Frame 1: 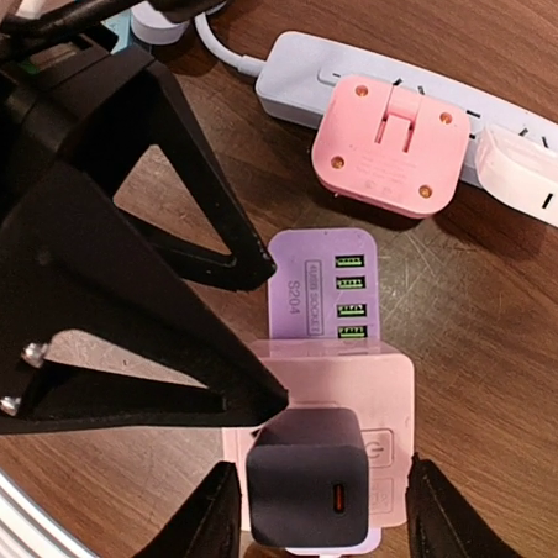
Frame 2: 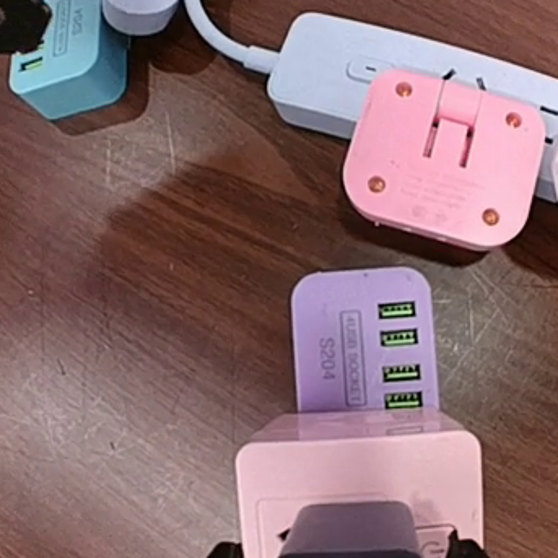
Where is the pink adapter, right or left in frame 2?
right
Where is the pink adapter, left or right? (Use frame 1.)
right
